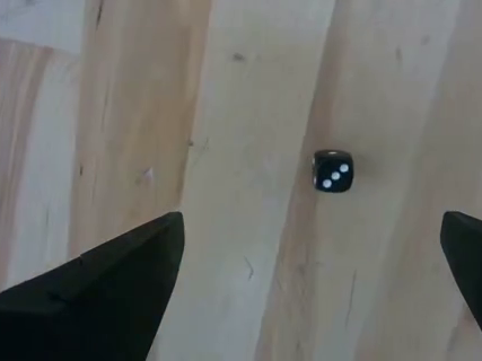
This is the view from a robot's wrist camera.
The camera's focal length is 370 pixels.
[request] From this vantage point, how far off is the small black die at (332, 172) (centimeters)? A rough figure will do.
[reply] 14 centimeters from the camera.
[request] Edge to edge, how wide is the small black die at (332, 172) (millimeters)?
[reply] Around 15 millimeters across.
